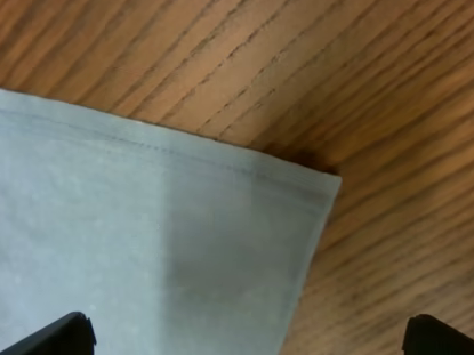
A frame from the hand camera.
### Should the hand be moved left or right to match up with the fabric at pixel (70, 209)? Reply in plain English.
Relative to the gripper, the fabric at pixel (70, 209) is on the left.

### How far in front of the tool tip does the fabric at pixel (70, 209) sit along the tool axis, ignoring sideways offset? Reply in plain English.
To be level with the fabric at pixel (70, 209), the gripper must still advance 7.3 cm.

